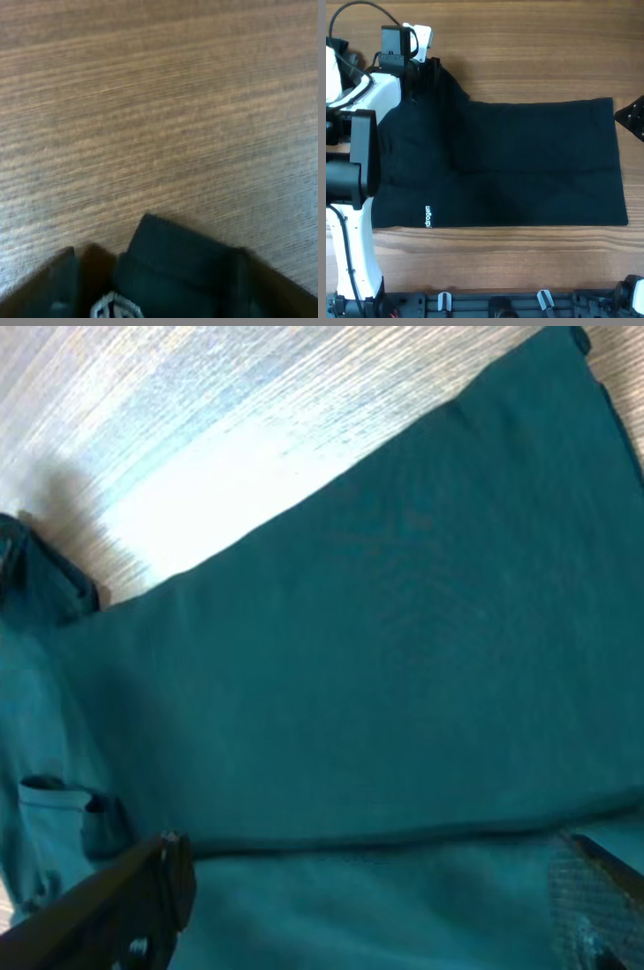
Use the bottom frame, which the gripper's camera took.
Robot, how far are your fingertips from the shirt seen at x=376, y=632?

Roughly 0.192 metres.

